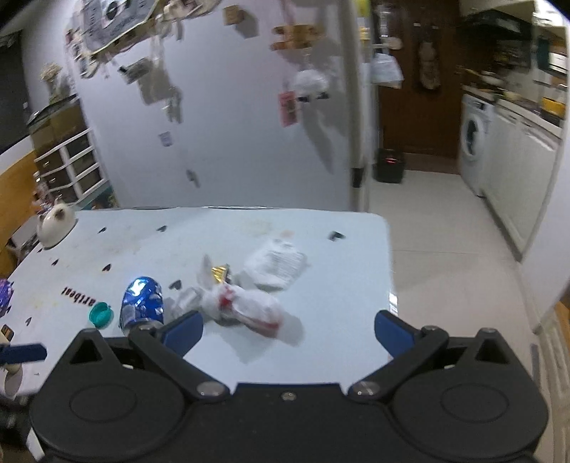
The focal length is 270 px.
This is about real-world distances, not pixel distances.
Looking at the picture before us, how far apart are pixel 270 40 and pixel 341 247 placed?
0.593m

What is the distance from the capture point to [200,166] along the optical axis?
0.897 m

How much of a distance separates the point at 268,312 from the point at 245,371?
0.083 m

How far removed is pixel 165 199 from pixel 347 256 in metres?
0.907

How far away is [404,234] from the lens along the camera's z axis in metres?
1.606

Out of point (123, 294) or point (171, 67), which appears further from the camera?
point (171, 67)

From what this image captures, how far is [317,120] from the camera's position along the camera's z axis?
0.704 meters

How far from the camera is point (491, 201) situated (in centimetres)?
158.7

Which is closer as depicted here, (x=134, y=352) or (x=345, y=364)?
(x=134, y=352)

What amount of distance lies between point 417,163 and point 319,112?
84.42 inches

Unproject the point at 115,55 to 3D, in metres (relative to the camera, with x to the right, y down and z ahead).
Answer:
(-0.669, -0.730, 0.637)

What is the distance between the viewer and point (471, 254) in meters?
1.373

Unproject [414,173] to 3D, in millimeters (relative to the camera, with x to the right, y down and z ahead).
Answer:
(1168, -691, 2253)

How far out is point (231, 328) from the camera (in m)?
0.360

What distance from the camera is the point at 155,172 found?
966 millimetres

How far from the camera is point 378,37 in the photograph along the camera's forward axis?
5.589 feet

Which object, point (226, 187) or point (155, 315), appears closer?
point (155, 315)
